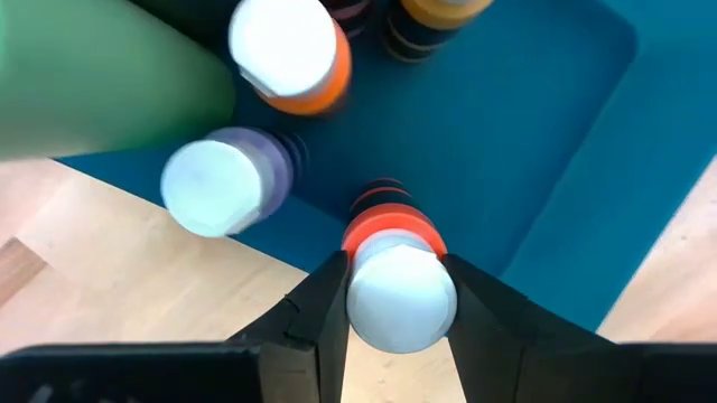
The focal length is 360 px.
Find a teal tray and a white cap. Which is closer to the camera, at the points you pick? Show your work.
Teal tray: at (541, 133), depth ~ 20.0 cm
White cap: at (210, 188), depth ~ 9.7 cm
Comparison: 9.7 < 20.0
Answer: white cap
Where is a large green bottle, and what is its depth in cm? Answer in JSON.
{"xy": [113, 85], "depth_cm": 8.6}
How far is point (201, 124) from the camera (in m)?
0.15
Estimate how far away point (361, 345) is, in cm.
22.1
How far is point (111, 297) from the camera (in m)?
0.21
